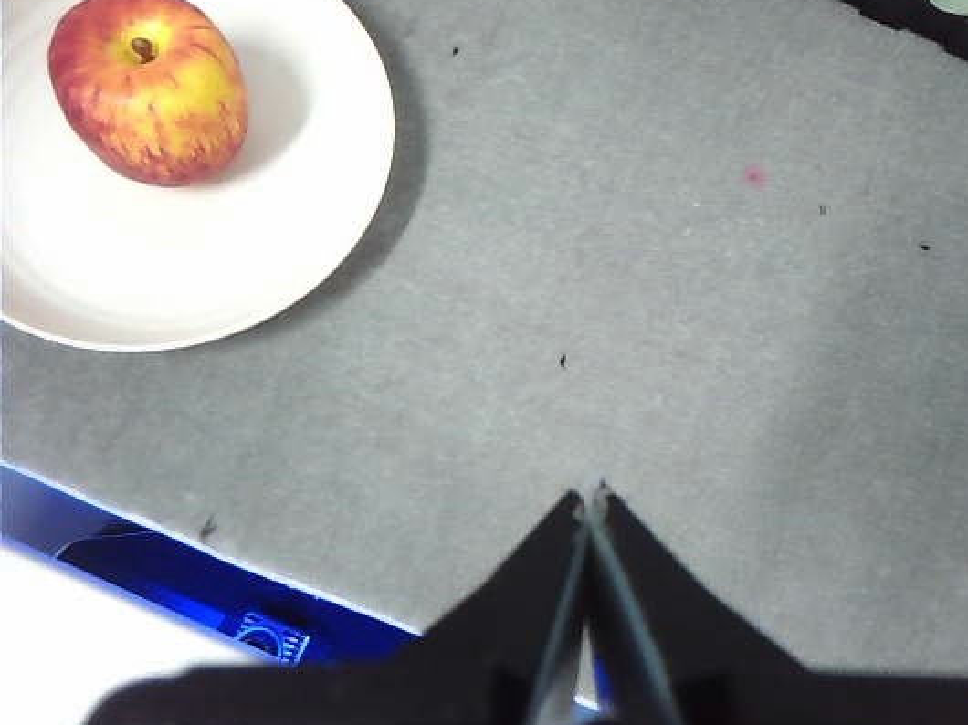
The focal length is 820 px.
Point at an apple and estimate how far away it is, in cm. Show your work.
Pixel: (143, 73)
Edge pixels: (89, 146), (210, 24)
Apparent size = sqrt((210 - 89)**2 + (146 - 24)**2) = 172 px
Real size ~ 6.7 cm
Distance = focal length * real size / apparent size = 820 * 6.7 / 172 = 31.9 cm
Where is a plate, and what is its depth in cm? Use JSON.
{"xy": [123, 265], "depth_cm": 35.8}
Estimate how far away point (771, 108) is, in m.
0.415
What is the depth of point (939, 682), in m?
0.059
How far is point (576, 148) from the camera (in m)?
0.399
